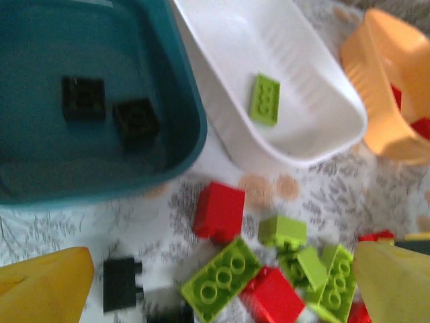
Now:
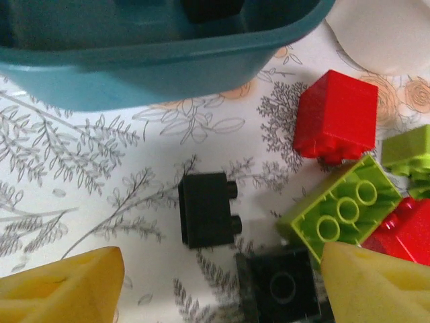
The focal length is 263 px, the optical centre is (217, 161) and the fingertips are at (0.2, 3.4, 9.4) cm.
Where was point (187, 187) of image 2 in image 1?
[106, 269]
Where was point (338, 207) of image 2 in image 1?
[217, 276]
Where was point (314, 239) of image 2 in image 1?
[197, 300]
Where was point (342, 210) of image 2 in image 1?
[220, 277]
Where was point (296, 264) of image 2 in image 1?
[184, 320]
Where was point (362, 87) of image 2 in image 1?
[234, 193]
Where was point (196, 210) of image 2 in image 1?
[111, 284]
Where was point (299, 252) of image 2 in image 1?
[185, 311]
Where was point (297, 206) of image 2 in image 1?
[191, 275]
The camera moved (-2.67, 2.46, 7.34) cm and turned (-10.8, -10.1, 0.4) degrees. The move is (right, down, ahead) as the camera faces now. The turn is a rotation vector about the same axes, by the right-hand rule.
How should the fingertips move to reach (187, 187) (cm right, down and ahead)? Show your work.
Same point in image 1: (106, 269)
Lens distortion: small
Without the rotation = (106, 269) rotated by (10.8, 10.1, -0.4) degrees = (162, 211)
Disparity in x = 162 - 187 = -25 px
Pixels from centre = 162 - 217 = -55 px
Depth = (focal length × move right - pixels from centre × move ahead) / disparity = (263 × (-2.67) - (-55) × 7.34) / (-25) = (-702.21 - (-403.7)) / (-25) = -298.51 / (-25) = 11.9 cm
Right of the camera = (x - centre x) × depth / focal length = (187 - 217) × 11.9 / 263 = -1.4 cm
Down from the camera = (y - centre y) × depth / focal length = (187 - 161) × 11.9 / 263 = 1.2 cm
Offset = (right, down, depth) - fingertips = (-1.4, 1.2, 11.9) - (0.2, 3.4, 9.4) = (-1.6, -2.2, 2.5) cm
If I closed now, would that point be between the fingertips? no
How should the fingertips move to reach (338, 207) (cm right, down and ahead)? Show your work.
Same point in image 1: (217, 276)
Lens distortion: small
Without the rotation = (217, 276) rotated by (10.8, 10.1, -0.4) degrees = (263, 222)
Disparity in x = 263 - 338 = -75 px
Pixels from centre = 263 - 217 = 46 px
Depth = (focal length × move right - pixels from centre × move ahead) / disparity = (263 × (-2.67) - 46 × 7.34) / (-75) = (-702.21 - 337.64) / (-75) = -1039.85 / (-75) = 13.9 cm
Right of the camera = (x - centre x) × depth / focal length = (338 - 217) × 13.9 / 263 = 6.4 cm
Down from the camera = (y - centre y) × depth / focal length = (207 - 161) × 13.9 / 263 = 2.4 cm
Offset = (right, down, depth) - fingertips = (6.4, 2.4, 13.9) - (0.2, 3.4, 9.4) = (6.2, -1.0, 4.5) cm
If I closed now, would that point be between the fingertips? no
